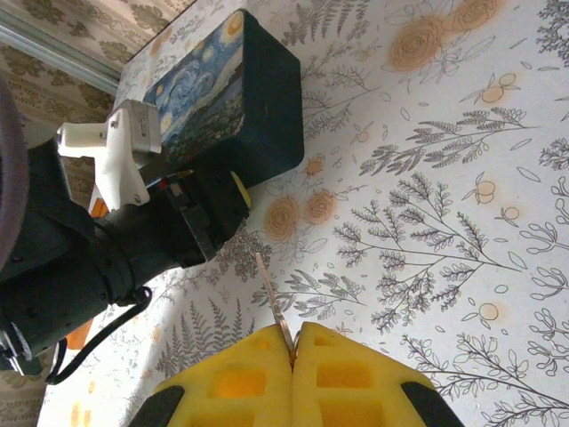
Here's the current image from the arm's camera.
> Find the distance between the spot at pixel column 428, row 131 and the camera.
The spot at pixel column 428, row 131 sits about 234 mm away.
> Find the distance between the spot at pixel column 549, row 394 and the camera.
The spot at pixel column 549, row 394 sits about 160 mm away.
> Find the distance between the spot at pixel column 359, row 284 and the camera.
The spot at pixel column 359, row 284 sits about 240 mm away.
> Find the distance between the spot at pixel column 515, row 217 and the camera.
The spot at pixel column 515, row 217 sits about 187 mm away.
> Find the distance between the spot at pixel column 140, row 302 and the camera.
The spot at pixel column 140, row 302 sits about 239 mm away.
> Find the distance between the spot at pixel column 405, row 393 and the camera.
The spot at pixel column 405, row 393 sits about 61 mm away.
